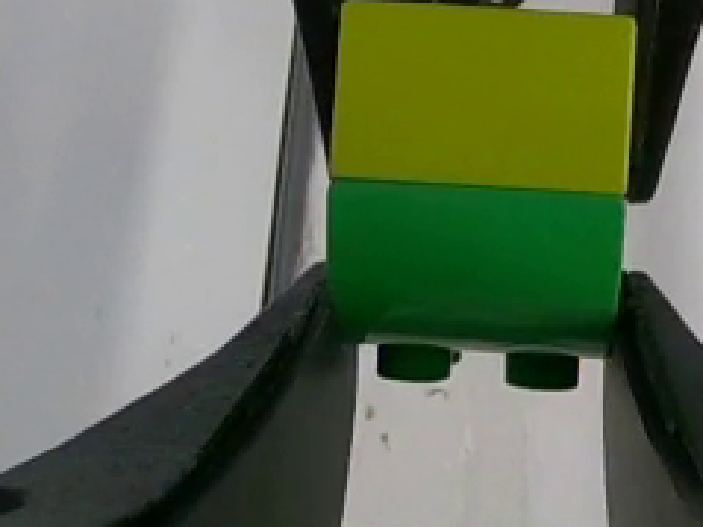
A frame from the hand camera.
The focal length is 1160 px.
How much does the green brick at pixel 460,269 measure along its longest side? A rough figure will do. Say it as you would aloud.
three centimetres

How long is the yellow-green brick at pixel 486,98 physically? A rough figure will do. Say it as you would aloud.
three centimetres

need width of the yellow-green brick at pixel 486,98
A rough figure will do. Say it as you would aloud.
two centimetres

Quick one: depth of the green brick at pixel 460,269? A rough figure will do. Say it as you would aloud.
twelve centimetres

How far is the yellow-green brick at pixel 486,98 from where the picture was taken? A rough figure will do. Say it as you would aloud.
twelve centimetres

